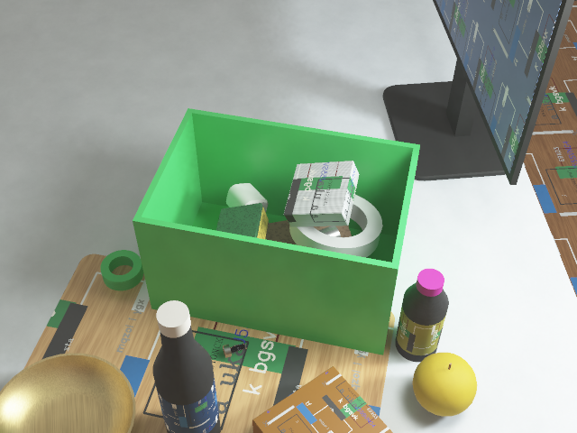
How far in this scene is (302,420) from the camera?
33.70 inches

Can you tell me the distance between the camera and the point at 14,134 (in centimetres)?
122.2

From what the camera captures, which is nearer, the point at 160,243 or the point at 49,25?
the point at 160,243

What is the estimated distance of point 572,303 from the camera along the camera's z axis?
100.8cm

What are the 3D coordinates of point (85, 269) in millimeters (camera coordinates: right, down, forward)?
(-272, 71, 1043)

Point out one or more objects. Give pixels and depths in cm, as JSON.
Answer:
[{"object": "monitor", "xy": [499, 82], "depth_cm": 97.0}]

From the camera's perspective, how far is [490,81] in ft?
3.275

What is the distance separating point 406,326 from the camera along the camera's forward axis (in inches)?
35.82

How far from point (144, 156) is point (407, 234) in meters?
0.416

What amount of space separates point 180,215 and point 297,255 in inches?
9.38

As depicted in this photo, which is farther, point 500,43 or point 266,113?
point 266,113

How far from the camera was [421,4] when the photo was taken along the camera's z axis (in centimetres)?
147.3

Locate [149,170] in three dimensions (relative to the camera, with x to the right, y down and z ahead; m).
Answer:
(-0.209, -0.070, 1.171)

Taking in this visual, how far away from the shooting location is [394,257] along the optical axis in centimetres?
83.9

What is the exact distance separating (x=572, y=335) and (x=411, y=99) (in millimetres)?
474

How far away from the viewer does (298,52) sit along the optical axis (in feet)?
4.490

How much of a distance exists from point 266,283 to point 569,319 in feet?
1.302

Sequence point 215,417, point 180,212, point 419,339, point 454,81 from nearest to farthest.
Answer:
1. point 215,417
2. point 419,339
3. point 180,212
4. point 454,81
